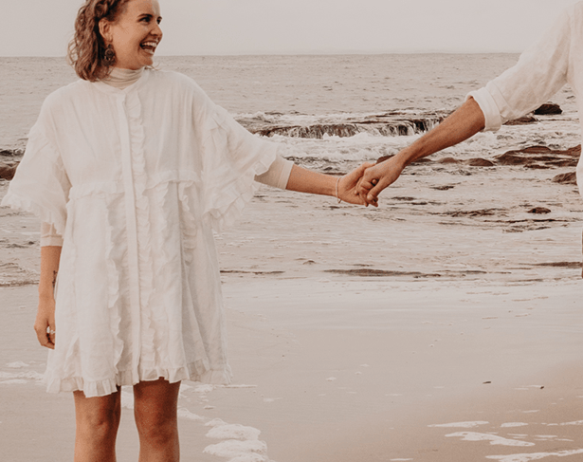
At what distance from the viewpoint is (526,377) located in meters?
5.68

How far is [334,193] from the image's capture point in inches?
146

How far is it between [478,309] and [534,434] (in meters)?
2.92

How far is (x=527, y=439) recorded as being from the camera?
4651mm

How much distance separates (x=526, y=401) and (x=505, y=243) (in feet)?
21.0

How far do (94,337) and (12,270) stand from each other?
7207 mm

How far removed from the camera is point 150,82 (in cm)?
326

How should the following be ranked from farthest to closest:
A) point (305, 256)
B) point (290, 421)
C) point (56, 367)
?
point (305, 256)
point (290, 421)
point (56, 367)

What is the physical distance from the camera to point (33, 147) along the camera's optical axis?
3.24 m

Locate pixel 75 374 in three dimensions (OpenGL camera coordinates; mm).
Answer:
(-592, -394, -3153)

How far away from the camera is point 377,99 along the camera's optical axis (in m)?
48.9

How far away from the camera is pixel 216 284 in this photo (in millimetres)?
3314

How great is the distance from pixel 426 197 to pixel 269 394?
10.9 meters

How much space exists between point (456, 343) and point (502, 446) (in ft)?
6.39

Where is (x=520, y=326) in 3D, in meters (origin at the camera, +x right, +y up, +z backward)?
(1.42, -0.59, -6.95)

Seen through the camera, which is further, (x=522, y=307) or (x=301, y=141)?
(x=301, y=141)

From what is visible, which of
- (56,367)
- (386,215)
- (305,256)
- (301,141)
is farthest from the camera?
(301,141)

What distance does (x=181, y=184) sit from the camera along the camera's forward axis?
3247 mm

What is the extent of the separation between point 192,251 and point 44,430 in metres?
2.11

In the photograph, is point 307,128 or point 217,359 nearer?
point 217,359

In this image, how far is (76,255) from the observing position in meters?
3.18

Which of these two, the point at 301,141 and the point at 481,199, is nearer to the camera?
the point at 481,199

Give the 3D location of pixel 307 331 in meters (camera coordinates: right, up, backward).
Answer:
(0.10, -0.62, -7.02)
